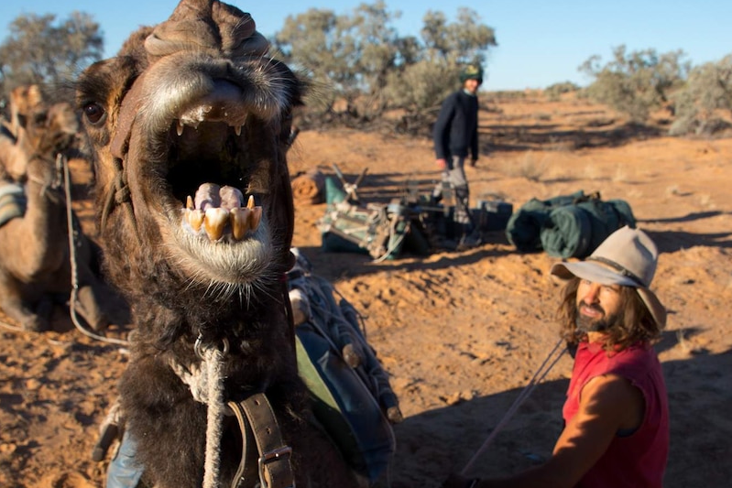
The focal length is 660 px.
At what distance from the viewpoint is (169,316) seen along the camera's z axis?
1847 millimetres

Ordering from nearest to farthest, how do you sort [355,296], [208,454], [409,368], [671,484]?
[208,454]
[671,484]
[409,368]
[355,296]

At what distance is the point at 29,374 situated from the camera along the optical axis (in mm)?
5023

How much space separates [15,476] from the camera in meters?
3.73

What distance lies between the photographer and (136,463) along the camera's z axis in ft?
6.82

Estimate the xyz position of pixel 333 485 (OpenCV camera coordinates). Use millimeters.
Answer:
(-123, 928, 2534)

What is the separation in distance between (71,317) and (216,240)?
5170 millimetres

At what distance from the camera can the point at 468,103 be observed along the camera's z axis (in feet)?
32.9

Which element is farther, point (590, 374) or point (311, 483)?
point (590, 374)

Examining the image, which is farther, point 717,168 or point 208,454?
point 717,168

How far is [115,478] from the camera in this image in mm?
2339

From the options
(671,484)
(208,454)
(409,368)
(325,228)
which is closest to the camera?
(208,454)

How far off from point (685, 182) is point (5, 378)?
14973mm

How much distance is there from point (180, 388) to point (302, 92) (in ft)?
3.22

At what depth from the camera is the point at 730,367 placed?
18.3 ft

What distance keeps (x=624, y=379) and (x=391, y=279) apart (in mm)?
4723

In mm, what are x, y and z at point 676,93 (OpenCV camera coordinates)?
(11786, -5700, 25012)

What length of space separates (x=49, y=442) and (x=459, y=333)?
3.67m

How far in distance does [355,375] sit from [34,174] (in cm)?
430

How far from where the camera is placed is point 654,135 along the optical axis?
24281mm

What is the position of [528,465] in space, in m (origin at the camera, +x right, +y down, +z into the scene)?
(1.03, 1.41, 4.18)

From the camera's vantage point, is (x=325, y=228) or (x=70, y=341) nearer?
(x=70, y=341)

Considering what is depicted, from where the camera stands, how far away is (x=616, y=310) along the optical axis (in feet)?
10.2
